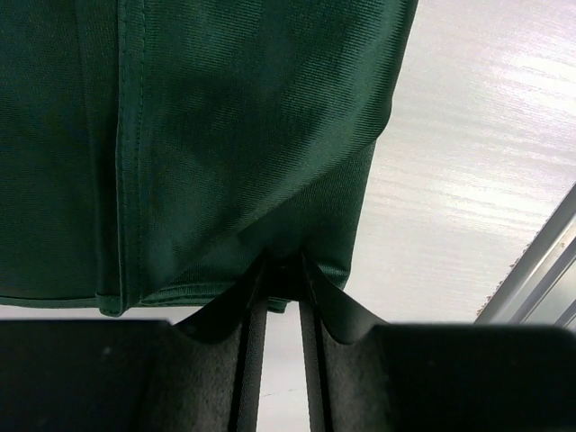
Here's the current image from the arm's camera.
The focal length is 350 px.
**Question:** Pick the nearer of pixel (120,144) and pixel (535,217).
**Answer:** pixel (120,144)

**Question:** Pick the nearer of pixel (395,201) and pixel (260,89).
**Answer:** pixel (260,89)

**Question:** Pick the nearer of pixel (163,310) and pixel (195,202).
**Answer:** pixel (195,202)

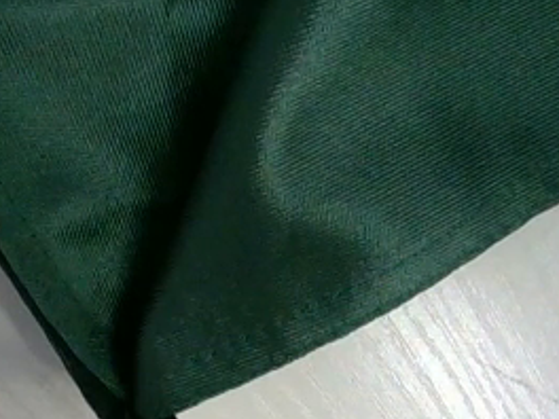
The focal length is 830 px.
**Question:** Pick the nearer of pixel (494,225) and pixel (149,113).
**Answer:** pixel (149,113)

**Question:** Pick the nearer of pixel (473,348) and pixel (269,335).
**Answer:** pixel (269,335)

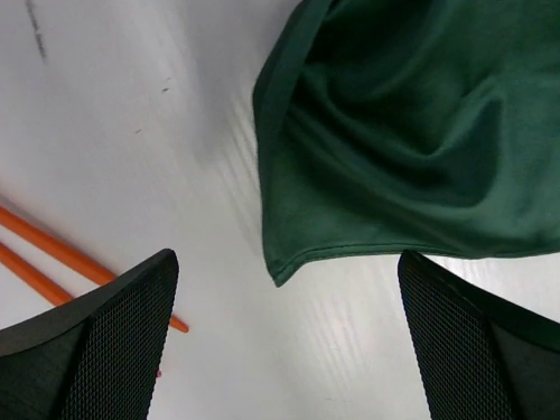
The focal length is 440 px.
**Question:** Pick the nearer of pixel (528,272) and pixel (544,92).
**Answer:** pixel (544,92)

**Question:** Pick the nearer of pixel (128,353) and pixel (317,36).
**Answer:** pixel (128,353)

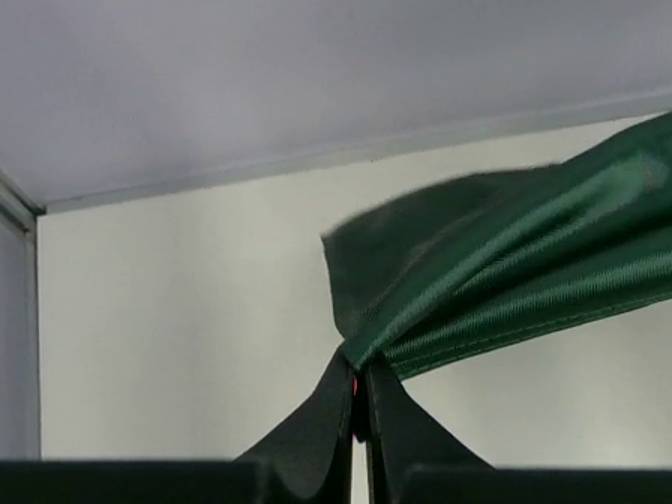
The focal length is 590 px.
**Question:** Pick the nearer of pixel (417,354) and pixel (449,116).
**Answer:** pixel (417,354)

